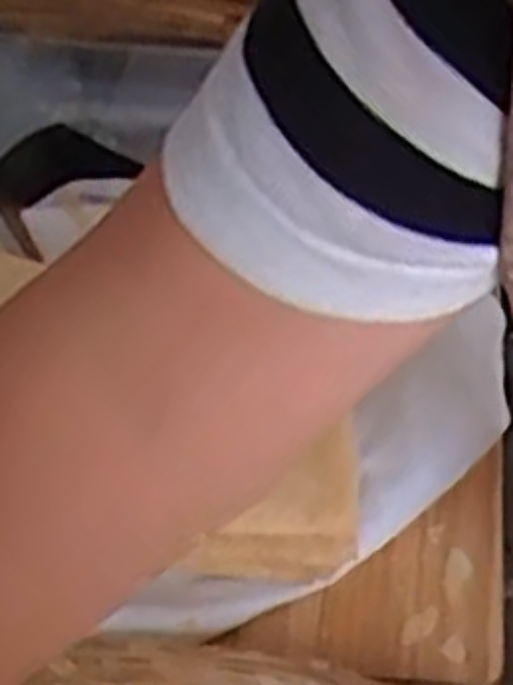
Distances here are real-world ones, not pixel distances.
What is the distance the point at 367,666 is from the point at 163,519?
0.26 metres

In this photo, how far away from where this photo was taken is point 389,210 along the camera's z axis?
309mm

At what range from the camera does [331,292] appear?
31.3 centimetres

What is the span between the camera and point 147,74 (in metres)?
0.80

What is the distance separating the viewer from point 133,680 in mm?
565

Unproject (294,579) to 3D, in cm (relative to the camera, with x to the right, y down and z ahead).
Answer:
(1.9, 12.0, 61.1)

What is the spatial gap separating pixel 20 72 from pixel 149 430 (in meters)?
0.52

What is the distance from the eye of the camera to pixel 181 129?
0.33 meters

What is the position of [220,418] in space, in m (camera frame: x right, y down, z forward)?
(-0.010, 0.022, 0.357)

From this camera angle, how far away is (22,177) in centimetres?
86.6

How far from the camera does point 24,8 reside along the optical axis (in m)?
0.81

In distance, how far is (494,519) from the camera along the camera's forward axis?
656 mm

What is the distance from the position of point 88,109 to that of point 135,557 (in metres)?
0.51

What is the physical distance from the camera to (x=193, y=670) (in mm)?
564

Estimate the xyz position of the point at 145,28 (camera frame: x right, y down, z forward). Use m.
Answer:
(-0.066, -0.191, 0.793)
